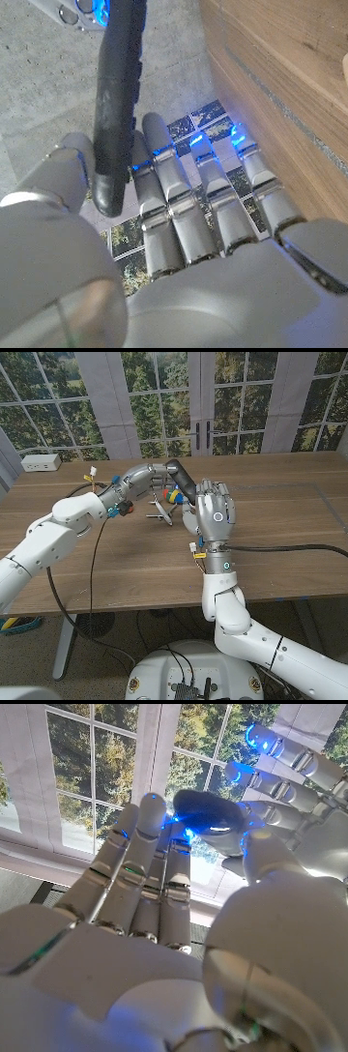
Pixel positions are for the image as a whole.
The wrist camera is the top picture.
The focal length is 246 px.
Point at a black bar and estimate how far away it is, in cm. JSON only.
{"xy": [119, 98], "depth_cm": 11.9}
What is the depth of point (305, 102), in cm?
38.0
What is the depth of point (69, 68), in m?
0.797
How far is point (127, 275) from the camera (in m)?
0.643
